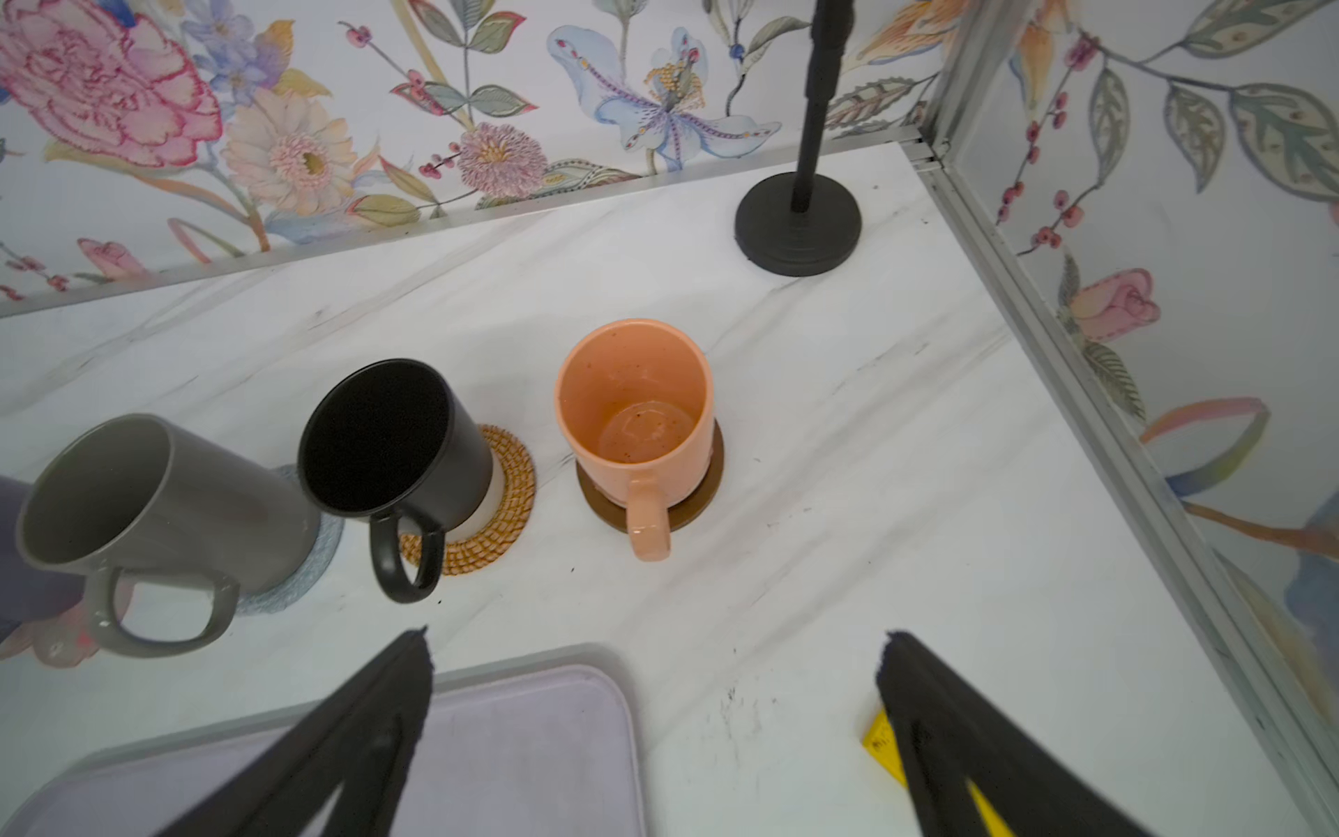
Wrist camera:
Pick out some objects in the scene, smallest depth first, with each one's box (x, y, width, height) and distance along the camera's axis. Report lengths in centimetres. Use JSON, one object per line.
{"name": "gray mug", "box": [17, 414, 302, 243], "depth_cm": 26.0}
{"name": "light purple tray", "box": [0, 665, 644, 172], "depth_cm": 27.3}
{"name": "black mug", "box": [297, 359, 204, 244], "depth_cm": 31.4}
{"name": "brown wooden coaster", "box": [576, 422, 149, 110], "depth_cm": 32.0}
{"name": "woven coaster", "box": [400, 424, 136, 151], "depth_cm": 33.1}
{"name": "light blue coaster", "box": [236, 465, 108, 151], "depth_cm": 33.7}
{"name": "orange mug", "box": [554, 319, 160, 242], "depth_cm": 33.7}
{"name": "black stand", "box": [735, 0, 126, 276], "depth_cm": 41.9}

